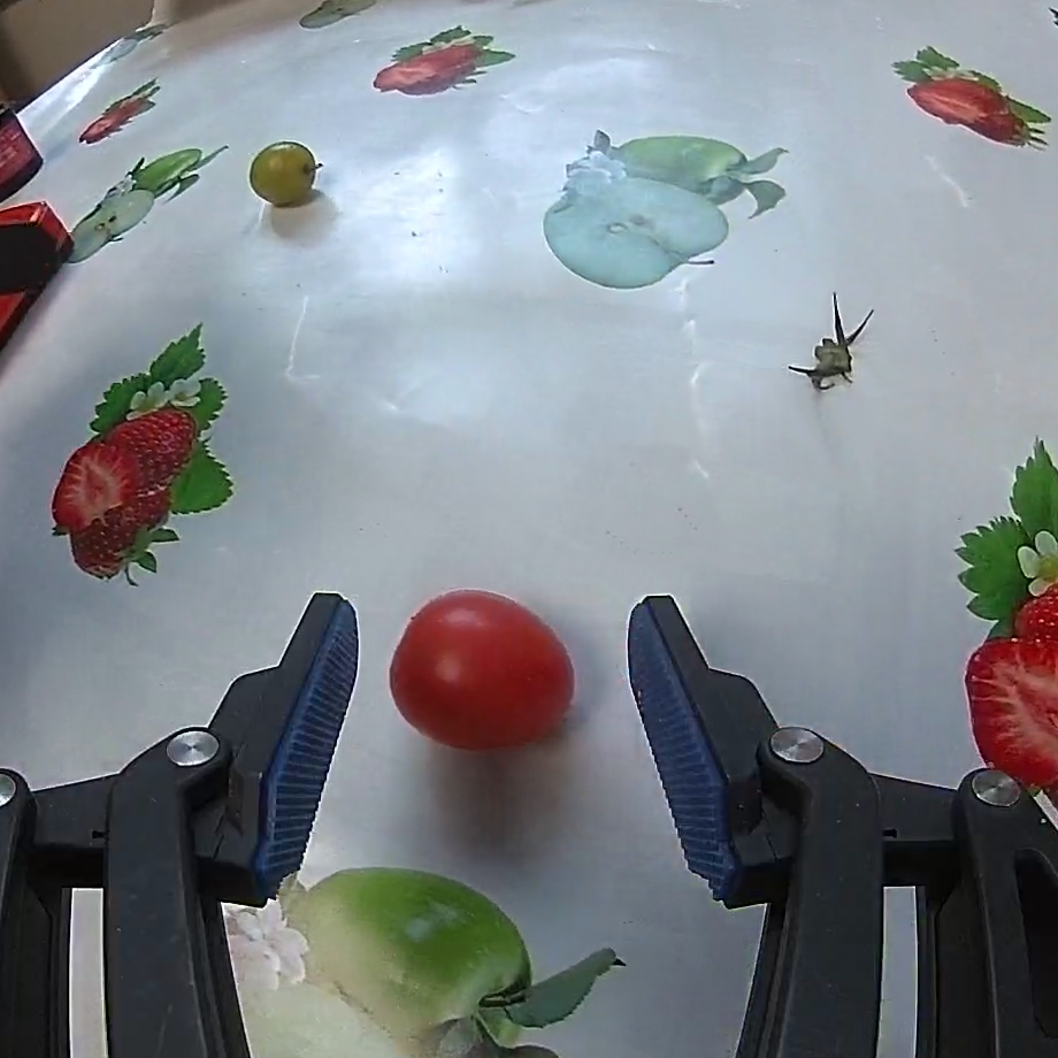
<question>How far should the red tomato seen at [478, 668] move left/right, up/down and forward/back, in the camera's frame, to reach where the green fruit seen at [414, 948] is?
Options: left by 1.3 centimeters, then up by 5.8 centimeters, then back by 1.0 centimeters | left by 1.3 centimeters, then down by 5.8 centimeters, then back by 1.0 centimeters</question>
<answer>left by 1.3 centimeters, then down by 5.8 centimeters, then back by 1.0 centimeters</answer>
<question>Is the red tomato seen at [478, 668] too wide for gripper fingers that max out at 4.7 centimeters?
Options: No | Yes</question>
<answer>No</answer>
